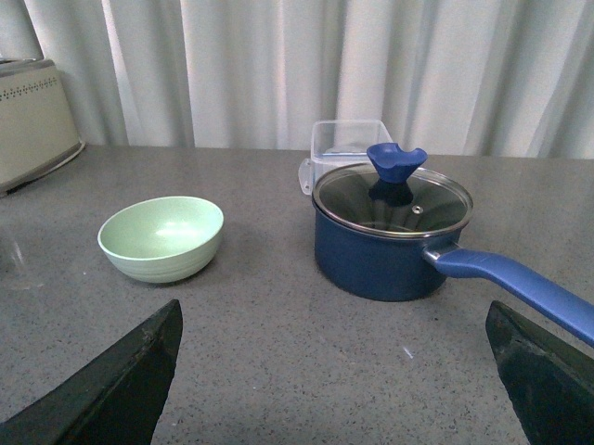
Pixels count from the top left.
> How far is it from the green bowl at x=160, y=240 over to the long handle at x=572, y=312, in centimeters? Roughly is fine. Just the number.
41
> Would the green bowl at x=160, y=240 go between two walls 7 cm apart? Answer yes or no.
no
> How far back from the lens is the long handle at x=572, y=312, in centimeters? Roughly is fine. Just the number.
23
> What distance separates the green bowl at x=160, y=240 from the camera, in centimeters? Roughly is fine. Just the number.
46
